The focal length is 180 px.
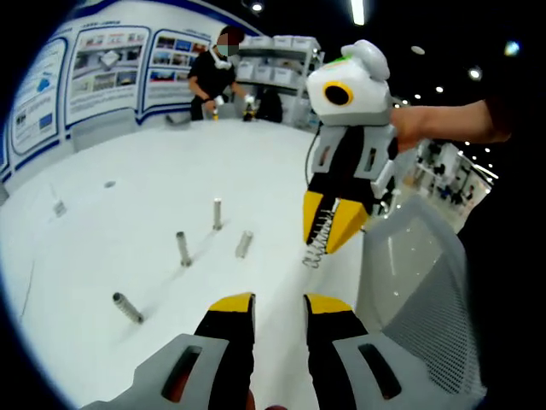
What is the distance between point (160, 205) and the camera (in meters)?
0.318

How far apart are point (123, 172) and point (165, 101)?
207.6cm

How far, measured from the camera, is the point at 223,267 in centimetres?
24.3

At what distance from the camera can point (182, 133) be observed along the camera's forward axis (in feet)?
2.648

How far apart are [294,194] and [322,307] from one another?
0.402 meters

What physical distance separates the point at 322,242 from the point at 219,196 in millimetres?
296

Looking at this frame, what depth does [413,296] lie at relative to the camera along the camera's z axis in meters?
0.186

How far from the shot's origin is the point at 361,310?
22.7cm

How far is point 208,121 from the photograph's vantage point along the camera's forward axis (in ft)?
3.898

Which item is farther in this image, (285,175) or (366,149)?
(285,175)

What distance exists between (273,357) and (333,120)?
0.262m

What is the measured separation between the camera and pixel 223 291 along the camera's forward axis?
21.1cm

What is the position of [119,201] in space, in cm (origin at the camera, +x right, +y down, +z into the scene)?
(-34.4, -1.8, 28.9)

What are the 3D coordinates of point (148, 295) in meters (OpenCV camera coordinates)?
(-0.162, 0.110, 0.170)

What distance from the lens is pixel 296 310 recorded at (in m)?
0.210

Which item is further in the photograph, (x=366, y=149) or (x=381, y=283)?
(x=381, y=283)

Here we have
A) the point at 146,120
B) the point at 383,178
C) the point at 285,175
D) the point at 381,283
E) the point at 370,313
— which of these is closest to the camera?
the point at 383,178

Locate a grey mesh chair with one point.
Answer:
[418, 291]
